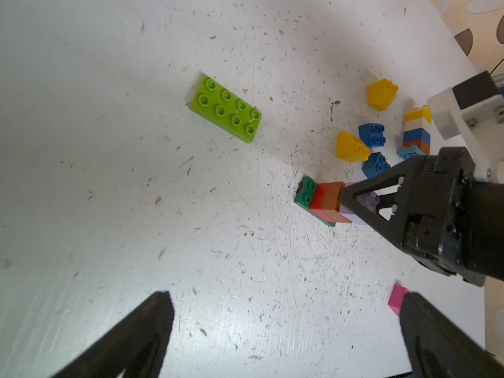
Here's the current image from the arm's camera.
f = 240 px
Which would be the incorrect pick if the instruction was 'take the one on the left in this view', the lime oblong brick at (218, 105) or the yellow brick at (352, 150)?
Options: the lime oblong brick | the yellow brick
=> the yellow brick
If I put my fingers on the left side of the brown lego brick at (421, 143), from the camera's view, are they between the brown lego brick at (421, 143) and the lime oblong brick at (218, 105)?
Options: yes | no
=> yes
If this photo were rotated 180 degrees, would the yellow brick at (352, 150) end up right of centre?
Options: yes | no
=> no
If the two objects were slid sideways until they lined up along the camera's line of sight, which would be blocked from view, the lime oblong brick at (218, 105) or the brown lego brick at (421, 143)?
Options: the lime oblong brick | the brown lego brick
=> the brown lego brick
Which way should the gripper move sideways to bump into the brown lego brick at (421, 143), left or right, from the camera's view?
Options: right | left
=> right
